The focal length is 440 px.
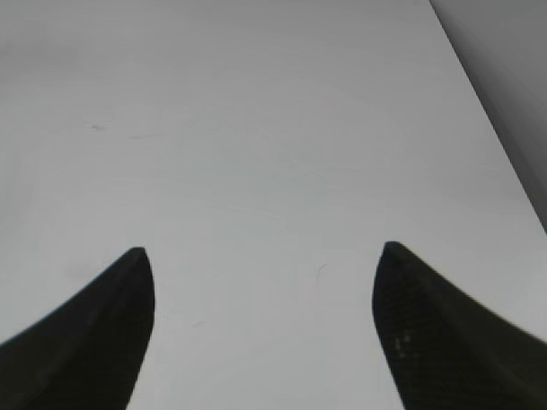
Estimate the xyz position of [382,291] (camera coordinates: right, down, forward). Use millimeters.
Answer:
(29, 23, 117)

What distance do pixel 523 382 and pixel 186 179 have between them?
0.362 metres

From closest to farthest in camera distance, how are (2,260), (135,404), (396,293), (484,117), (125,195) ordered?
(396,293), (135,404), (2,260), (125,195), (484,117)

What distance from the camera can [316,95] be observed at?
47.9cm

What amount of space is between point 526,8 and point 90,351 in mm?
560

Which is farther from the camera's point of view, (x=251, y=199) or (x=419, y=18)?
(x=419, y=18)

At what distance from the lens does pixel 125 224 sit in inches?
14.66

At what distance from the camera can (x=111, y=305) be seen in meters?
0.089

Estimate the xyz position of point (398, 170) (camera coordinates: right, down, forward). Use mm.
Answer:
(118, -32, 418)

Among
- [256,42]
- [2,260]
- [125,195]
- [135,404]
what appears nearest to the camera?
[135,404]

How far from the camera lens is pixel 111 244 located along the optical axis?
360 millimetres

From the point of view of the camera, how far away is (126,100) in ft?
1.521

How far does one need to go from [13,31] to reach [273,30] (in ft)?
1.038

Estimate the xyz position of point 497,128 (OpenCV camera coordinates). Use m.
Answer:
(0.292, -0.100, 0.578)

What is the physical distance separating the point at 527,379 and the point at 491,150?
0.422m

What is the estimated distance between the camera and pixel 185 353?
31.1 centimetres

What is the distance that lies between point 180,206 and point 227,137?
3.67 inches

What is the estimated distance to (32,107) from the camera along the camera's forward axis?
453 millimetres

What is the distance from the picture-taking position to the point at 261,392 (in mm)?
298

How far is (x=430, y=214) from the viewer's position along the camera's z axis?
389 millimetres

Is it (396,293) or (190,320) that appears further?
(190,320)

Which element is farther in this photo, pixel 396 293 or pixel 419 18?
pixel 419 18

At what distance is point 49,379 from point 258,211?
12.68 inches
